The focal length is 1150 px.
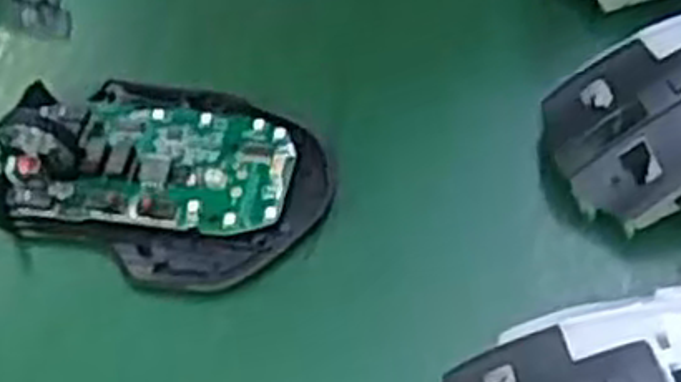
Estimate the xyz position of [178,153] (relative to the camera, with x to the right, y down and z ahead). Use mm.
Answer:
(-54, -12, 391)

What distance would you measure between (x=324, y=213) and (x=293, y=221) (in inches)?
0.42

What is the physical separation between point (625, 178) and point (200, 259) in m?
0.137

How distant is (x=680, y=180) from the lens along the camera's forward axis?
1.127 feet

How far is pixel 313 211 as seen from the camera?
0.380 metres

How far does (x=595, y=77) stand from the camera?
372mm

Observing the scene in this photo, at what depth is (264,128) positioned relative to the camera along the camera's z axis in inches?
15.38

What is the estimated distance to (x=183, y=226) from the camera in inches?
14.86

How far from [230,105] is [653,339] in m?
0.169

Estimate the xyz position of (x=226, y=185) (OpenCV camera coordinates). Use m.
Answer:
(-0.037, -0.002, 0.382)

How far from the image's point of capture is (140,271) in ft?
1.241

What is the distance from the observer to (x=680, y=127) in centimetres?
34.8

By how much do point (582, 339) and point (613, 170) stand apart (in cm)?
6.5

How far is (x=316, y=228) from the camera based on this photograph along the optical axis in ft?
1.239

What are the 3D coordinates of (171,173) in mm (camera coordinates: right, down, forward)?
(-56, -6, 387)

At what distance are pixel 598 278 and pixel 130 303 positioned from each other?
0.494 feet

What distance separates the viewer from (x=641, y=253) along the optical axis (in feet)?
1.190

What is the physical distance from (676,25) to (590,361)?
0.404ft
